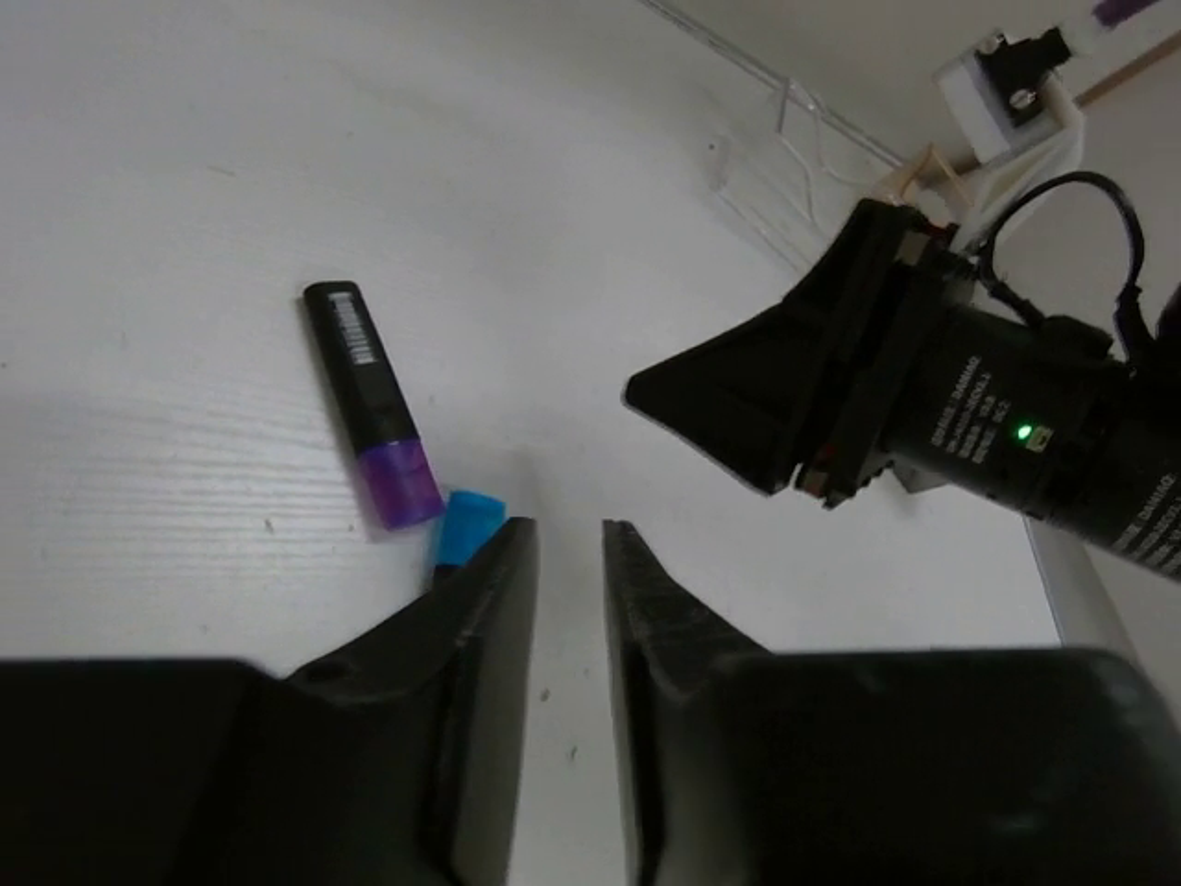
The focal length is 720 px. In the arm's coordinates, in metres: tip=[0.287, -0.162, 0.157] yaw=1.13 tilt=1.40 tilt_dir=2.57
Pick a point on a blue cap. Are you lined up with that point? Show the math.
Blue cap: pixel (473, 517)
Where the gripper would land if it went straight down: (322, 650)
Error right in the image ≈ 0.048 m
Error up in the image ≈ 0.057 m
Image right, in the arm's axes = (cos(yaw), sin(yaw)) = (cos(1.13), sin(1.13)) = (0.427, 0.904)
Image up, in the arm's axes = (-sin(yaw), cos(yaw)) = (-0.904, 0.427)
Move = error right × image right + error up × image up = 0.048 × (0.427, 0.904) + 0.057 × (-0.904, 0.427) = (-0.031, 0.068) m
Target = tip + move = (0.287, -0.162) + (-0.031, 0.068) = (0.256, -0.094) m
Length of the move = √((-0.031)² + 0.068²) = 0.075 m
Lined up (within 0.02 m)? 0.075 ≥ 0.02, so no
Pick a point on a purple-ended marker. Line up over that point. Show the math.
Purple-ended marker: pixel (382, 434)
Where the gripper would land if it went straight down: (322, 650)
Error right in the image ≈ 0.005 m
Error up in the image ≈ 0.082 m
Image right, in the arm's axes = (cos(yaw), sin(yaw)) = (cos(1.13), sin(1.13)) = (0.427, 0.904)
Image up, in the arm's axes = (-sin(yaw), cos(yaw)) = (-0.904, 0.427)
Move = error right × image right + error up × image up = 0.005 × (0.427, 0.904) + 0.082 × (-0.904, 0.427) = (-0.072, 0.040) m
Target = tip + move = (0.287, -0.162) + (-0.072, 0.040) = (0.215, -0.122) m
Length of the move = √((-0.072)² + 0.040²) = 0.082 m
Lined up before moving (within 0.02 m)? 0.082 ≥ 0.02, so no
